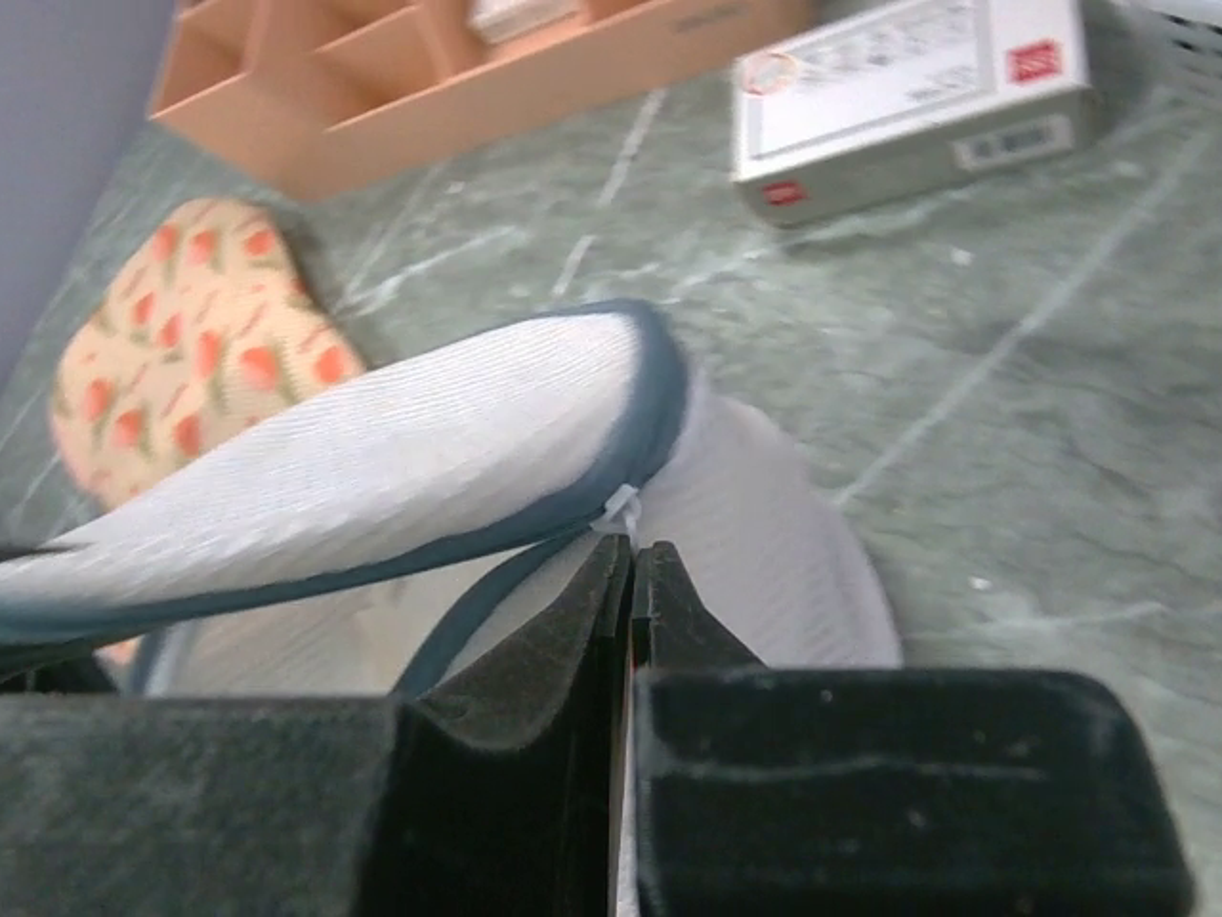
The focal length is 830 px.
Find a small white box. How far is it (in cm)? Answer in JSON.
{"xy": [928, 94], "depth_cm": 25.8}
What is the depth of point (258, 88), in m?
0.39
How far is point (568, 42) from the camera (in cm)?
34.5
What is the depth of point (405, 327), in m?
0.41
